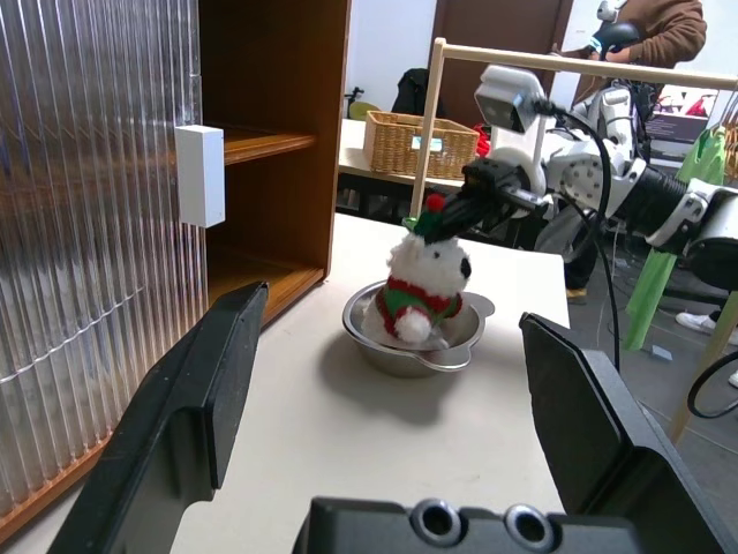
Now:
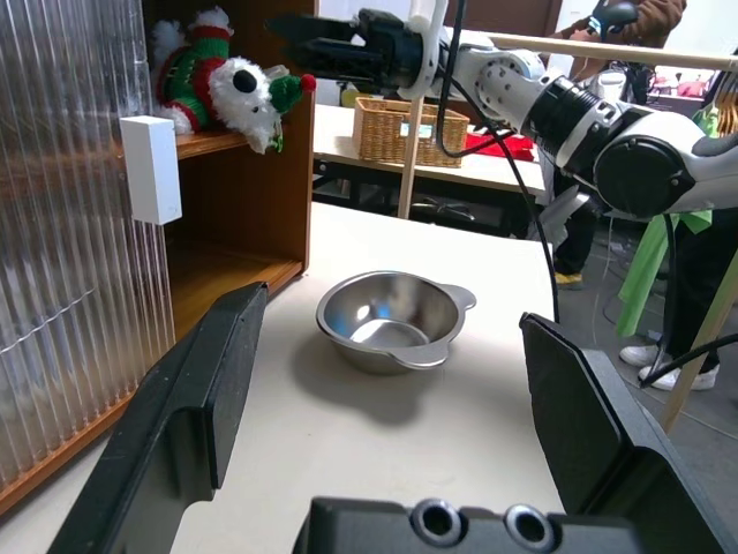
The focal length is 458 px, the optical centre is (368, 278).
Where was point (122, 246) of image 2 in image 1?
[170, 248]
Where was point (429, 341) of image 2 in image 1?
[450, 345]
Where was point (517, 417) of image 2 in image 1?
hidden
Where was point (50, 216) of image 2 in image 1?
[111, 217]
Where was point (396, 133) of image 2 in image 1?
[407, 146]
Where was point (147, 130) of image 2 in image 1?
[200, 139]
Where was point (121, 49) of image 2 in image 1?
[180, 62]
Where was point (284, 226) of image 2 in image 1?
[307, 234]
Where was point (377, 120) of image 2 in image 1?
[389, 133]
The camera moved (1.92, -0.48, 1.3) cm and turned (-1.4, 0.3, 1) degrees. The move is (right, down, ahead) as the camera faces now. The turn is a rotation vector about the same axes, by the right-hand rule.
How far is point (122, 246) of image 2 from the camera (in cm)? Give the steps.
In image 1: (170, 248)
Lens distortion: small
Without the rotation = (170, 248) rotated by (1.4, -0.3, -1) degrees = (166, 240)
Parallax in x = 166 - 122 = 44 px
Pixels from centre = 166 - 368 = -202 px
Depth = (focal length * move right - pixels from centre * move ahead) / parallax = (458 * 1.92 - (-202) * 1.3) / 44 = (879.36 - (-262.6)) / 44 = 1141.96 / 44 = 26.0 cm
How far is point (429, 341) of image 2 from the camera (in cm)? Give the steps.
In image 1: (450, 345)
Lens distortion: small
Without the rotation = (450, 345) rotated by (1.4, -0.3, -1) degrees = (448, 332)
Parallax in x = 448 - 429 = 19 px
Pixels from centre = 448 - 368 = 80 px
Depth = (focal length * move right - pixels from centre * move ahead) / parallax = (458 * 1.92 - 80 * 1.3) / 19 = (879.36 - 104) / 19 = 775.36 / 19 = 40.8 cm
